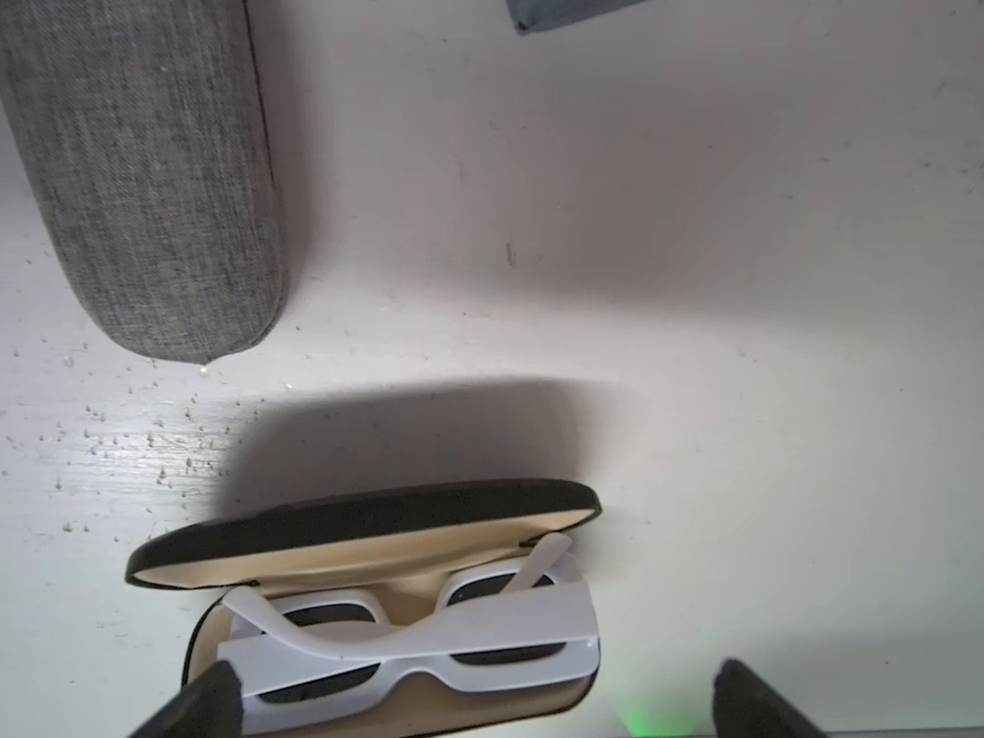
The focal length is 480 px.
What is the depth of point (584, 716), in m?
0.251
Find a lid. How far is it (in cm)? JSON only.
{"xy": [321, 543], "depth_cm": 15.3}
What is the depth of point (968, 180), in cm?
18.8
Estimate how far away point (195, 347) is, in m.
0.144
